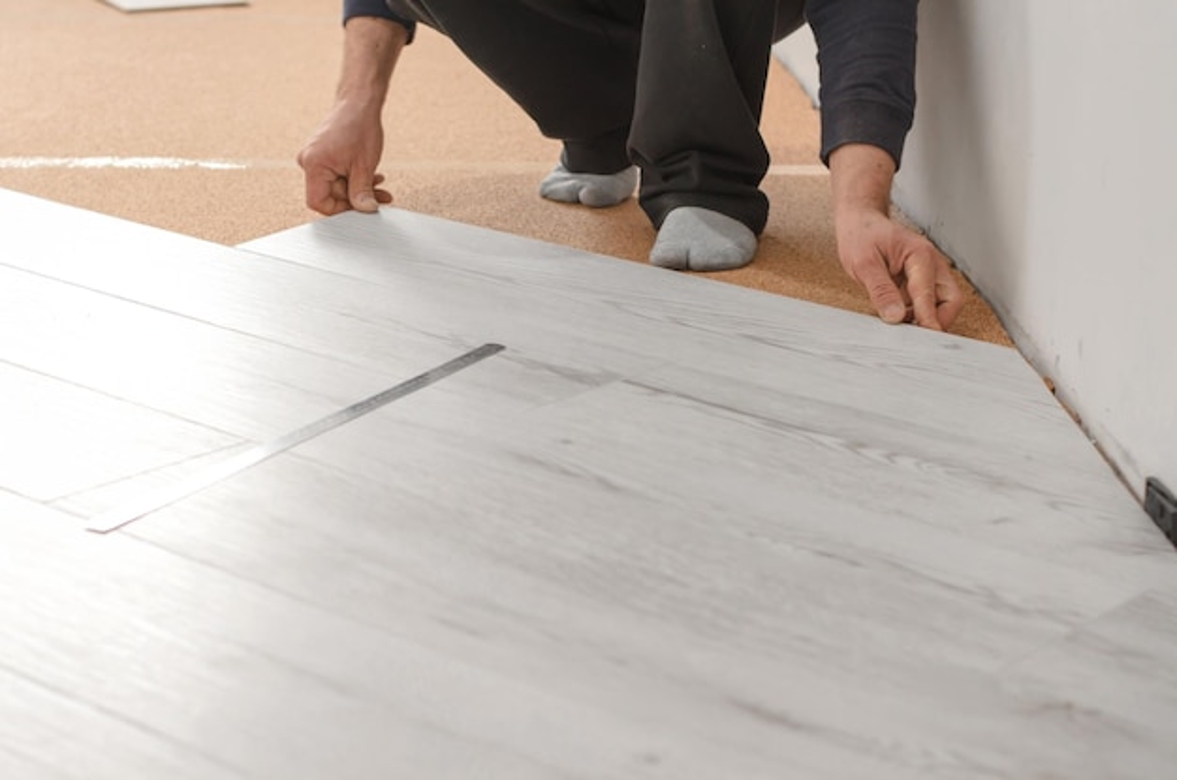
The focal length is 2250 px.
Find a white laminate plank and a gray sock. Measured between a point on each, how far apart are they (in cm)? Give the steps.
White laminate plank: at (604, 299), depth ≈ 225.6 cm
Gray sock: at (702, 241), depth ≈ 238.3 cm
Offset in the image plane ≈ 12.4 cm
Depth offset = 238.3 − 225.6 = 12.7 cm
Straight-line distance = √(offset in the image plane² + depth offset²) = √(12.4² + 12.7²) = 17.7 cm
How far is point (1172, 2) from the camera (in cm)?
186.0
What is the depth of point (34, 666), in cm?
165.5
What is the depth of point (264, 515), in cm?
181.8
